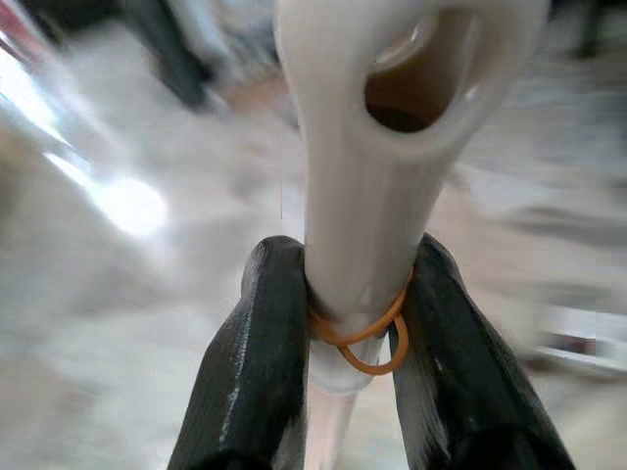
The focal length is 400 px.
depth to the broom handle located at (377, 196) ... 61 mm
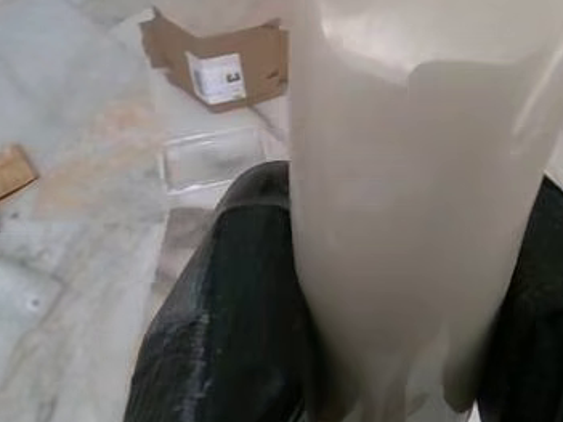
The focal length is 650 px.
depth to the surface at (260, 66) ... 1012 mm
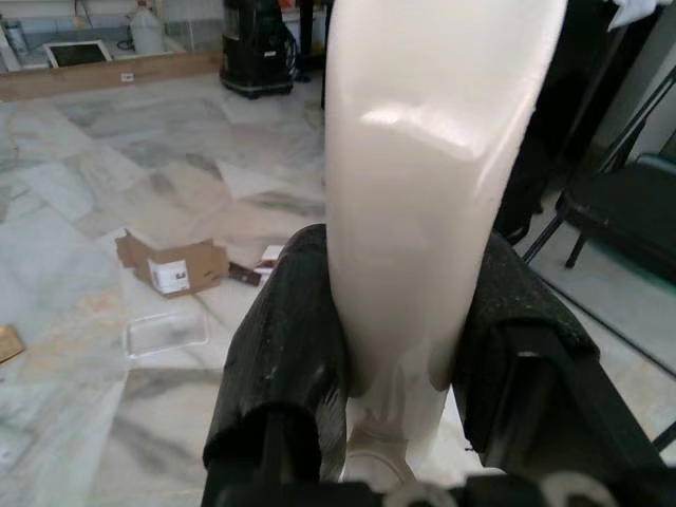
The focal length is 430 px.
depth to the surface at (199, 374) ... 898 mm
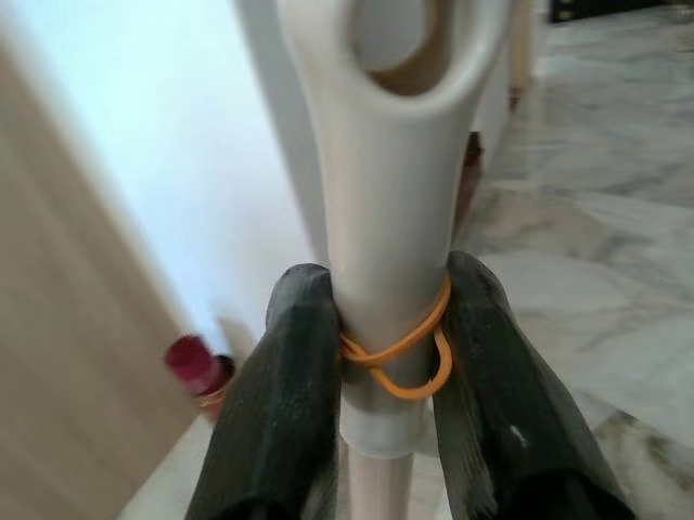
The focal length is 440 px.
depth to the broom handle located at (390, 195) ... 63 mm
